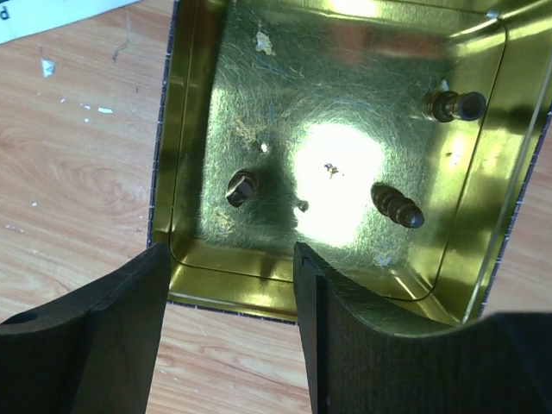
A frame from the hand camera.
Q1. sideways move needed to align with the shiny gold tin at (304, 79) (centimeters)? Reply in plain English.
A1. The lateral offset of the shiny gold tin from the gripper fingertips is 3.9 centimetres to the right.

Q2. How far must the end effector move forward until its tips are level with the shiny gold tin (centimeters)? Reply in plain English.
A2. The fingertips would draw level with the shiny gold tin after a forward move of 10.8 centimetres.

